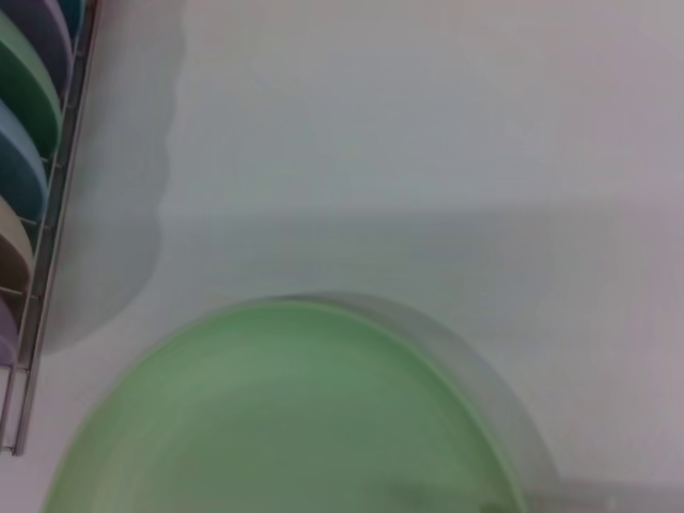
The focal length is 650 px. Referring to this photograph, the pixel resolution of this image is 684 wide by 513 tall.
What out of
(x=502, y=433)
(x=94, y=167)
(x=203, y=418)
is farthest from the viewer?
(x=94, y=167)

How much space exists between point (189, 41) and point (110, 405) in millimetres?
190

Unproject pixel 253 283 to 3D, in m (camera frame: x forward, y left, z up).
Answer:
(0.276, 0.041, -0.011)

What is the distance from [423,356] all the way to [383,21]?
0.511 feet

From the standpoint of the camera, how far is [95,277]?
0.315 meters

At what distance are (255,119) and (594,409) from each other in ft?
0.636

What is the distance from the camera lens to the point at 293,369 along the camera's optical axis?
9.59 inches

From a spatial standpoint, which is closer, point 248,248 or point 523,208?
point 523,208

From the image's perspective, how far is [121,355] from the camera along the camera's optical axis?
293 millimetres

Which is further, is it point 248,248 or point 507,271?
point 248,248

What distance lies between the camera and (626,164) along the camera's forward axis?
22.6 centimetres

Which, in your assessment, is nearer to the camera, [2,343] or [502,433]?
[502,433]

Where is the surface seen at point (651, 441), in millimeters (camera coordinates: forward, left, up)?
(196, -91, -55)

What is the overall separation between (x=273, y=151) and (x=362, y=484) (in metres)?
0.150

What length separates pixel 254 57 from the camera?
0.319 metres

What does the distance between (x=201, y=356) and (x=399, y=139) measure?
119 millimetres

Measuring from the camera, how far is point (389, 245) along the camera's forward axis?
0.835 ft

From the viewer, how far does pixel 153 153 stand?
326 millimetres

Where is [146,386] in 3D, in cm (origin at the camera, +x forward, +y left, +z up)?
(26.5, 8.2, -5.2)

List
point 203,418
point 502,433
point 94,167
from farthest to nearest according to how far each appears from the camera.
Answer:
point 94,167, point 203,418, point 502,433

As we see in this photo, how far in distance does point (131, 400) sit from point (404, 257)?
126mm

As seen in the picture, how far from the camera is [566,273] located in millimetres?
223

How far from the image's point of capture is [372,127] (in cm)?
27.6
